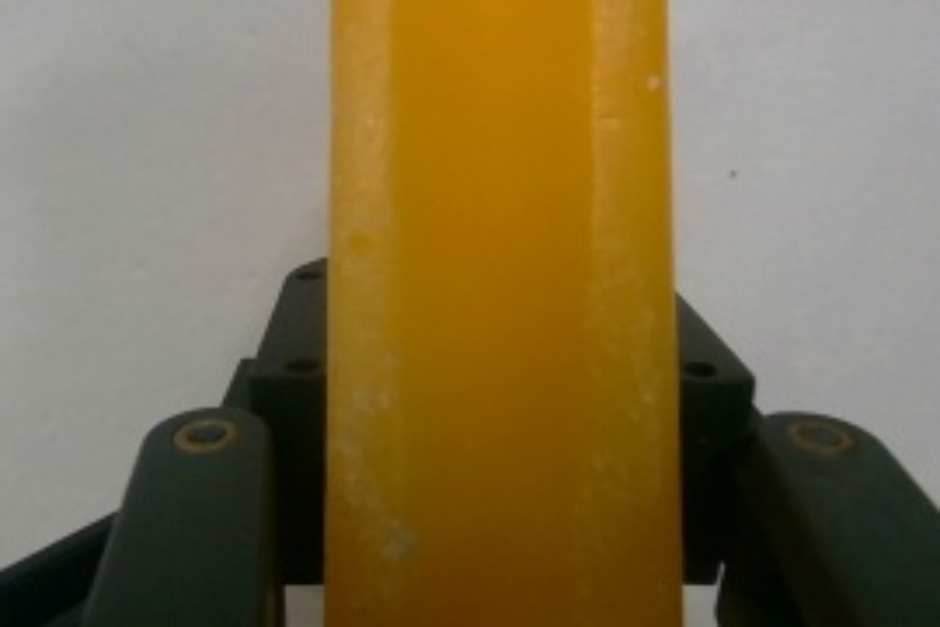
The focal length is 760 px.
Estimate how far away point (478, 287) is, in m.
0.07
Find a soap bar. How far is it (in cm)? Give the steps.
Position in the image: (499, 538)
Edge pixels: (332, 337), (673, 337)
Apparent size = 673 - 332 = 341 px
Actual size ≈ 3.3 cm
Depth = focal length · actual size / apparent size = 760 · 3.3 / 341 = 7.4 cm
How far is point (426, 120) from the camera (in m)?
0.07
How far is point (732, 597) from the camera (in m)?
0.08
